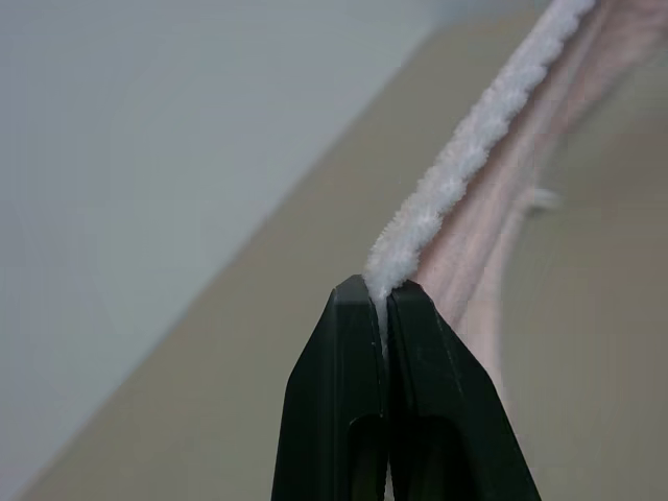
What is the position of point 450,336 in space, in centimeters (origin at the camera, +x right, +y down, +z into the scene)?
(2.0, 1.5, 7.2)

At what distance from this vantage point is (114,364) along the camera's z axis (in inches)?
21.37

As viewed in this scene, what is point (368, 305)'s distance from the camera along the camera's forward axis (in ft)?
0.251

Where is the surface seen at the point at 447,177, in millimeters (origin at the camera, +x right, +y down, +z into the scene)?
(27, -18, 97)

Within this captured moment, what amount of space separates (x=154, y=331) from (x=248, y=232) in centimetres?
19.5

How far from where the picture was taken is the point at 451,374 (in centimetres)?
6.5

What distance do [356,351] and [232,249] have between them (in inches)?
22.67

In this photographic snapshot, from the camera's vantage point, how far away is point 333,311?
7.6cm

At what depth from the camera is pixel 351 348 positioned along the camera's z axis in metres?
0.067

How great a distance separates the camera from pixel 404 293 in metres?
0.081

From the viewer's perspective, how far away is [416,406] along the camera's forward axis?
6.1 cm

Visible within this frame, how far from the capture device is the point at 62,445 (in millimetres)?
518

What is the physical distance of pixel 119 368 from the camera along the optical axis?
1.796ft

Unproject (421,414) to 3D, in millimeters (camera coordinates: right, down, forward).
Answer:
(13, 24, 60)
